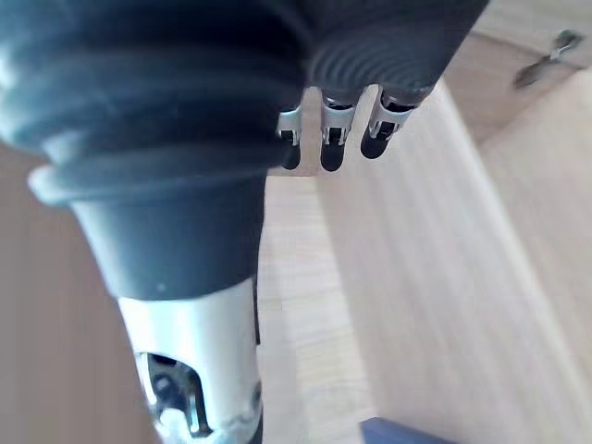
What's the depth of the point at (231,397) in this frame? The point at (231,397) sits about 2.7 in away.
How far from the point at (324,230) is the point at (231,397)? Approximately 22.2 in.
Camera distance of the point at (324,230)? Estimated at 24.5 in.
Quick check: how far is the point at (167,329) from the point at (428,224)? Close to 13.4 in.
4 in: is the point at (301,40) farther than that from the camera? no
Would you say the point at (428,224) is behind the point at (282,402), depth-wise, from the camera's view? no
